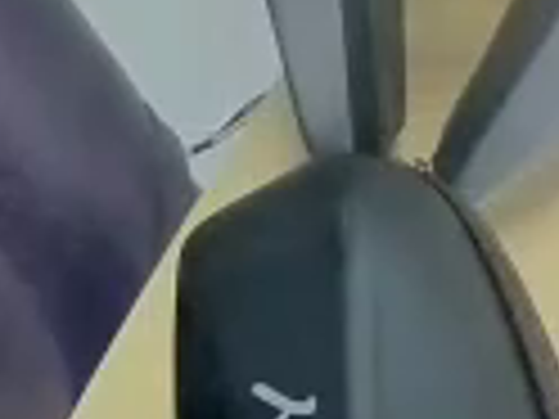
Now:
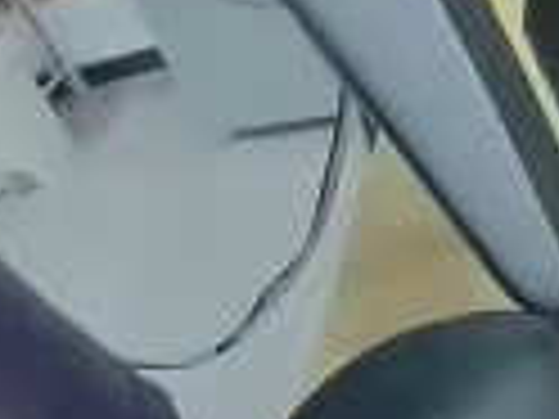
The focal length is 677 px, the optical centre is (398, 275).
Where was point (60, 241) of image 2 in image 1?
[105, 10]
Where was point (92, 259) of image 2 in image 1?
[134, 32]
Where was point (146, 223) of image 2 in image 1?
[193, 6]
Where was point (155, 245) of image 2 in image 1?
[198, 29]
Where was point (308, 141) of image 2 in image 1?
out of view
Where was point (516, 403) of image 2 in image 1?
moved
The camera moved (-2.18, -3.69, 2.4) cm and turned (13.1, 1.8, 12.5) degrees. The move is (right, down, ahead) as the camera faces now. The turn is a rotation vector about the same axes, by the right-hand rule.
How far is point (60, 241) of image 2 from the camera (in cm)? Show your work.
In image 1: (105, 10)
Lens distortion: too large to triangulate
Depth ~ 170.5 cm
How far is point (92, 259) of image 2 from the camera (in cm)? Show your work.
In image 1: (134, 32)
Lens distortion: too large to triangulate
Depth ~ 161.0 cm
